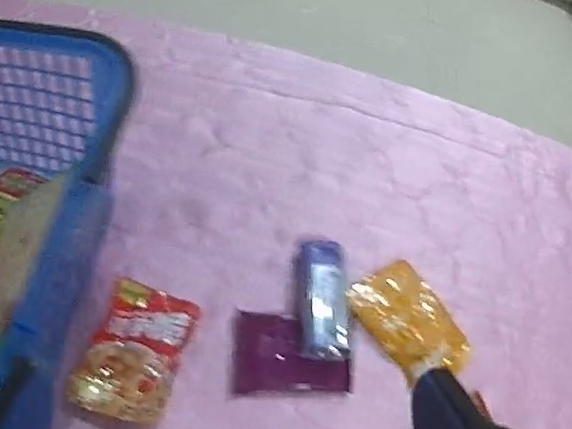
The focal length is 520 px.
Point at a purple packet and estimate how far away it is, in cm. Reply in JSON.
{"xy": [269, 361], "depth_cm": 31.6}
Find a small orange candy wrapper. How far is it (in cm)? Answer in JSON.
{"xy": [397, 307], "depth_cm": 34.1}
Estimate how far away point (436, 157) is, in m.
0.408
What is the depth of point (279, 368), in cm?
31.3
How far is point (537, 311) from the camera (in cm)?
34.8
